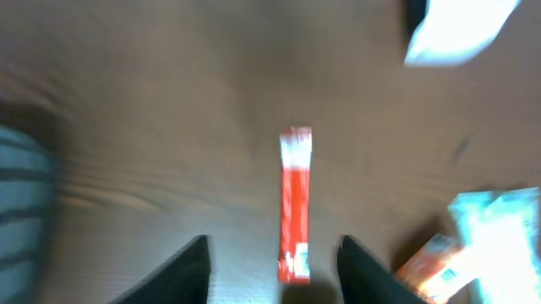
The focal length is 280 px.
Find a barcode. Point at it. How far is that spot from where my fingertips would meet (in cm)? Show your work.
Where the fingertips would meet: at (270, 249), depth ≈ 9.5 cm
Barcode: at (301, 266), depth ≈ 29.8 cm
Ahead = object depth - fingertip depth = 29.8 - 9.5 = 20.3 cm
Right of the fingertips ≈ 3.2 cm
Down from the fingertips ≈ 9.1 cm
Total distance = sqrt(ahead^2 + right^2 + down^2) = sqrt(20.3^2 + 3.2^2 + 9.1^2) = 22.5 cm
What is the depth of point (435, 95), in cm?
33.4
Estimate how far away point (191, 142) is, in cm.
30.2
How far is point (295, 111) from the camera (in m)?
0.316
